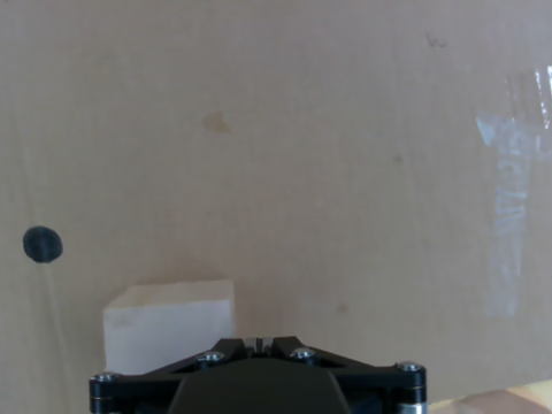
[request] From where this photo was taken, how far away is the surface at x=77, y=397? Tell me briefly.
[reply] The depth is 30.3 cm.
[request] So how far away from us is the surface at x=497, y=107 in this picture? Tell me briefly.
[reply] It's 31.5 cm away.
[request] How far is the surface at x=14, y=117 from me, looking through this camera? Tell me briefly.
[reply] It's roughly 29.9 cm from the lens.
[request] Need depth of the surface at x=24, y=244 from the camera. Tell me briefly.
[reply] I'd say 30.0 cm.
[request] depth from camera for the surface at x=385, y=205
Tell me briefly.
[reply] Looks like 31.2 cm.
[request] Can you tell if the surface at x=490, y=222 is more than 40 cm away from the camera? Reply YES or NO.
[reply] NO
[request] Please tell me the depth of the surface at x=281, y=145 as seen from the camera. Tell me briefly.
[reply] The surface at x=281, y=145 sits about 30.8 cm away.
